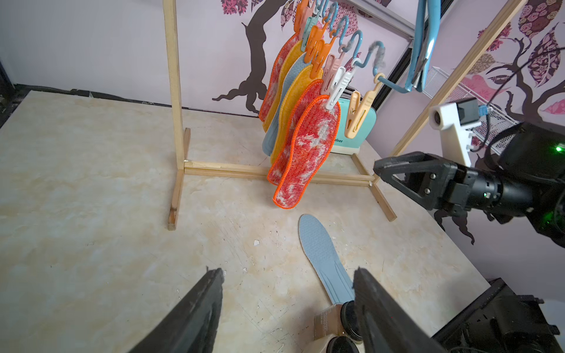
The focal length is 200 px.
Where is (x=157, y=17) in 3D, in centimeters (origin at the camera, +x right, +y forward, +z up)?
(-31.5, 48.6, 35.1)

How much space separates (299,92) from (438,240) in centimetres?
64.0

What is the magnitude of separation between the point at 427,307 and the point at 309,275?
0.977ft

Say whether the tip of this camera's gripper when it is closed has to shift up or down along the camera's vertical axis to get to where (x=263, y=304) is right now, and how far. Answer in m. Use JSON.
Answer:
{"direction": "down", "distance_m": 0.169}

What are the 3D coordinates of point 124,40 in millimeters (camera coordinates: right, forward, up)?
(-401, 490, 299)

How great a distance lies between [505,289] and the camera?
1.903 feet

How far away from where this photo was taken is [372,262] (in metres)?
0.480

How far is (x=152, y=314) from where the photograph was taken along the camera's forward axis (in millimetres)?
283

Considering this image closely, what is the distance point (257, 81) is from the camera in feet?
2.274

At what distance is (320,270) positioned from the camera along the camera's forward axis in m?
0.415

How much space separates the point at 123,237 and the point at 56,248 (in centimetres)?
7.8

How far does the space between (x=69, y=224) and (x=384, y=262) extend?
63.7 cm

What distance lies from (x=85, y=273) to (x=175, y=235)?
0.393 ft

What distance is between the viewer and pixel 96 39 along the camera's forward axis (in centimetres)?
47.1

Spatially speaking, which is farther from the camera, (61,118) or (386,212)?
(386,212)

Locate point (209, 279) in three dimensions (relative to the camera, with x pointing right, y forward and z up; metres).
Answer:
(-0.032, 0.084, -0.044)

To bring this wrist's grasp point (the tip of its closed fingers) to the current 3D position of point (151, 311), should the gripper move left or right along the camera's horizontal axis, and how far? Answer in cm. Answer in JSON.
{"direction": "left", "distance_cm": 19.2}

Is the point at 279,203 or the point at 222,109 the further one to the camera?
the point at 222,109

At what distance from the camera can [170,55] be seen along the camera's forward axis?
0.287 metres

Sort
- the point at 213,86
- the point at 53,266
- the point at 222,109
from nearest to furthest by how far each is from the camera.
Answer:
the point at 53,266
the point at 213,86
the point at 222,109

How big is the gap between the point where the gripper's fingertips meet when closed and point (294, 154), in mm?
280

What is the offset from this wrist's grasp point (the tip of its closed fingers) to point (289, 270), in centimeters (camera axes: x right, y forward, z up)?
(0.9, 30.1, -14.0)

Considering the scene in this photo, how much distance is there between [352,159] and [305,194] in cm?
33.1

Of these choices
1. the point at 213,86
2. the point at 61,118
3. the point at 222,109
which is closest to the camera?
the point at 61,118

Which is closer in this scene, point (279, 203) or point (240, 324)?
point (240, 324)

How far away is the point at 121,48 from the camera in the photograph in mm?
499

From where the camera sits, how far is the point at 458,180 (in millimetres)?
261
